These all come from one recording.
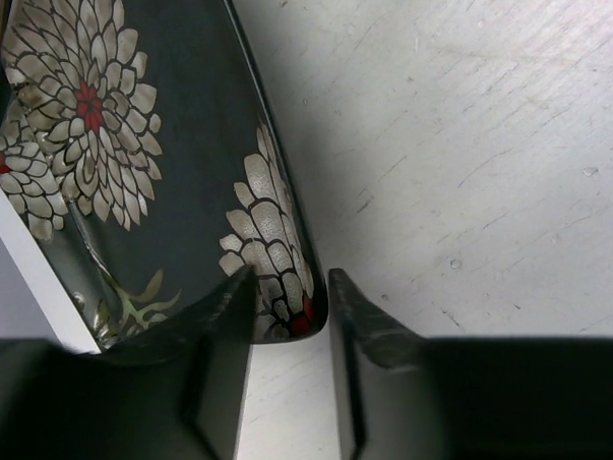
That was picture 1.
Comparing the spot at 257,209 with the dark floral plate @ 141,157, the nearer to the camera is the spot at 257,209.
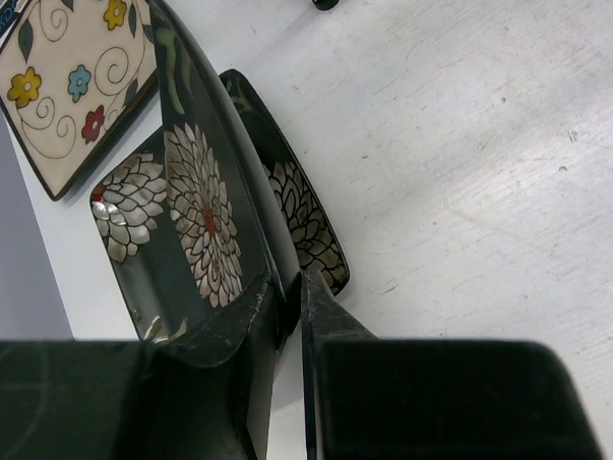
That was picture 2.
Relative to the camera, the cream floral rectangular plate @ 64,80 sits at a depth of 41.6 centimetres.
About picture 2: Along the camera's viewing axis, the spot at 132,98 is 36.2 centimetres out.
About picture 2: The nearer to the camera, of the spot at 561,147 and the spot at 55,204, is the spot at 561,147.
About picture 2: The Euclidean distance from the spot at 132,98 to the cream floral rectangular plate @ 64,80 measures 11.7 centimetres.
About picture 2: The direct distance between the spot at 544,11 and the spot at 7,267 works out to 53.9 centimetres.
